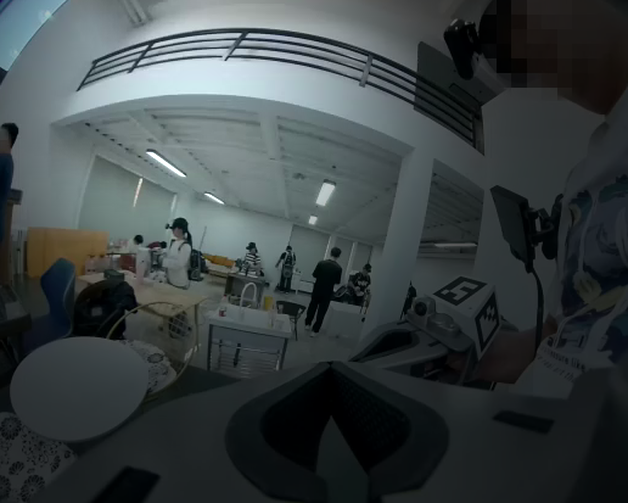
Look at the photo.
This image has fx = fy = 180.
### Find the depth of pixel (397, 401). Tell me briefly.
Roughly 2.1 inches.

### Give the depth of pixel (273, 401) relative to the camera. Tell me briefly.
The camera is 2.3 inches from pixel (273, 401).

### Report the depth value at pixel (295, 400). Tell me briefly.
About 2.7 inches.

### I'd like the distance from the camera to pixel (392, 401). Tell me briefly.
Estimated at 2.2 inches.

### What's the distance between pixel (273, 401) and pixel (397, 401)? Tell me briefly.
Approximately 2.0 inches.

